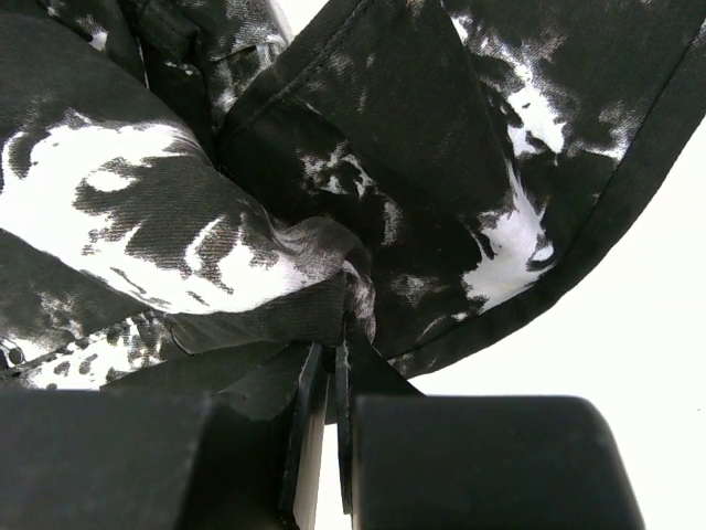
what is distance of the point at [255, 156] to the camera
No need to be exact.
Approximately 0.18 m.
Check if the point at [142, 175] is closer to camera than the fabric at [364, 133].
Yes
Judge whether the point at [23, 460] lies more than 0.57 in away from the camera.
Yes
